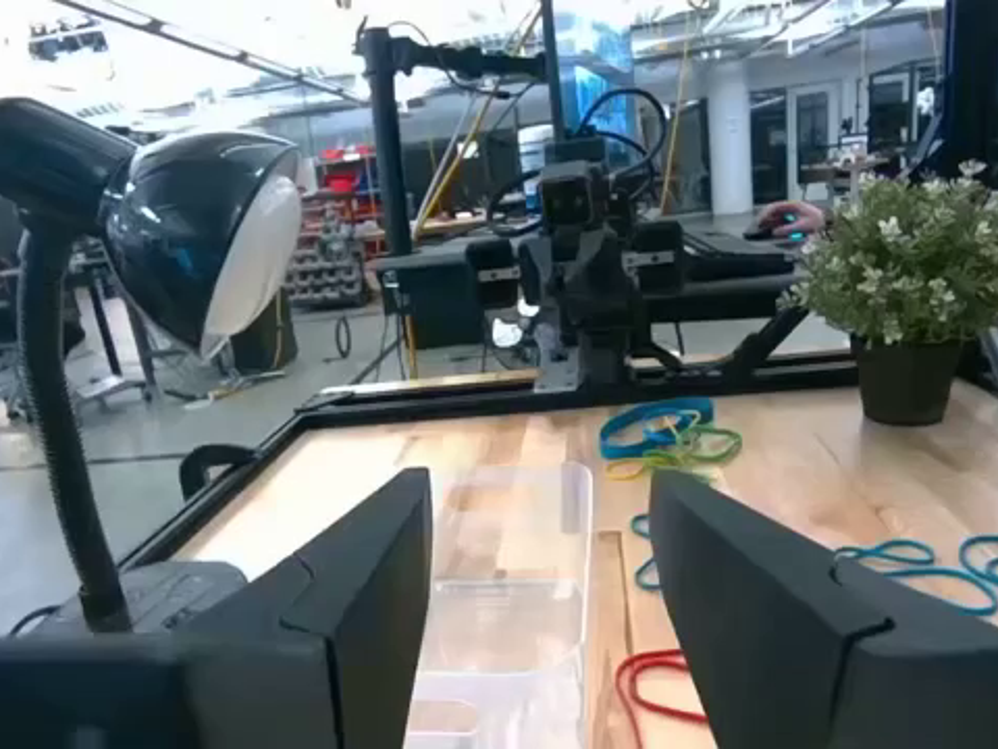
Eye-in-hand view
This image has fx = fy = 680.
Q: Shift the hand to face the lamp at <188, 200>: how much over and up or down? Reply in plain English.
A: Pointing the fingers straight at the lamp at <188, 200> calls for a shift of 149 mm to the left and 28 mm up.
